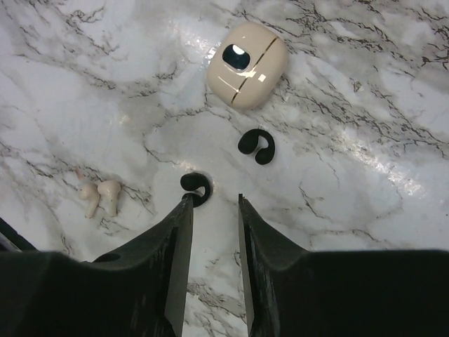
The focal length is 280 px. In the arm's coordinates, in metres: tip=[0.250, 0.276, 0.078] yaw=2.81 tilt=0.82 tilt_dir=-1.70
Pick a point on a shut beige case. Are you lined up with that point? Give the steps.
Shut beige case: pixel (247, 64)
Where the gripper would land if lowered vertically: (236, 189)
Gap right in the image ~ 0.012 m
Gap up in the image ~ 0.084 m
Image right, in the arm's axes = (cos(yaw), sin(yaw)) = (cos(2.81), sin(2.81)) = (-0.946, 0.326)
Image up, in the arm's axes = (-sin(yaw), cos(yaw)) = (-0.326, -0.946)
Move = gap right * image right + gap up * image up = 0.012 * (-0.946, 0.326) + 0.084 * (-0.326, -0.946) = (-0.039, -0.076) m
Goal = tip + move = (0.250, 0.276) + (-0.039, -0.076) = (0.211, 0.200) m
Length of the move = sqrt((-0.039)**2 + (-0.076)**2) = 0.085 m
Lined up (within 0.02 m)? 0.085 >= 0.02, so no
